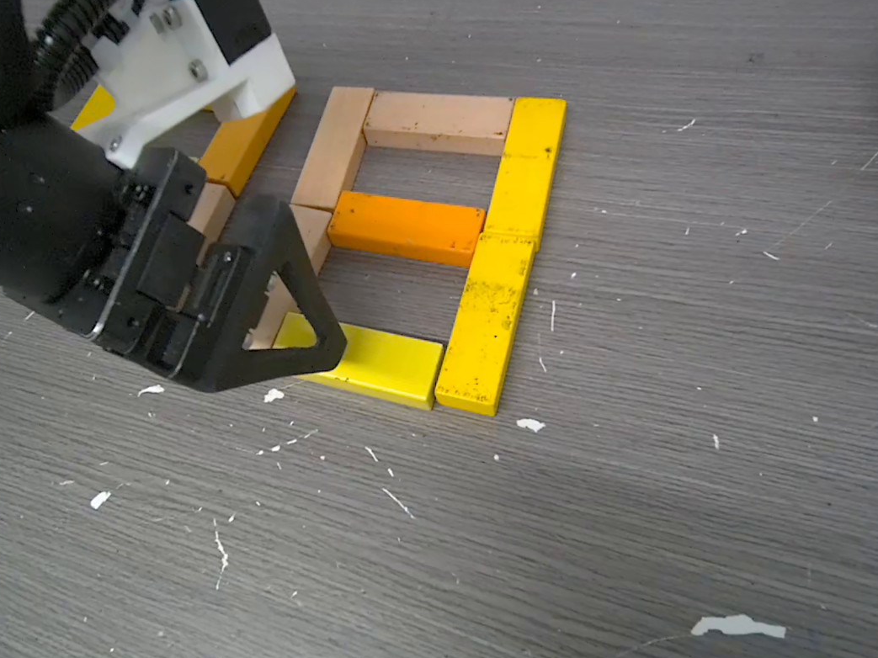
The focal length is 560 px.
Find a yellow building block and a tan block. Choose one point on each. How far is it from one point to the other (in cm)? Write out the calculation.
Yellow building block: pixel (240, 142), depth ~ 35.5 cm
Tan block: pixel (459, 124), depth ~ 32.3 cm
Difference across the image ~ 13.5 cm
Depth difference = 35.5 - 32.3 = 3.2 cm
Distance = sqrt(difference across the image**2 + depth difference**2) = sqrt(13.5**2 + 3.2**2) = 13.9 cm
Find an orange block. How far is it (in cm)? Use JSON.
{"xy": [391, 226], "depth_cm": 30.8}
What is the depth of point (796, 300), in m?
0.259
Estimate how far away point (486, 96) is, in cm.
34.5
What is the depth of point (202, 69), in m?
0.216
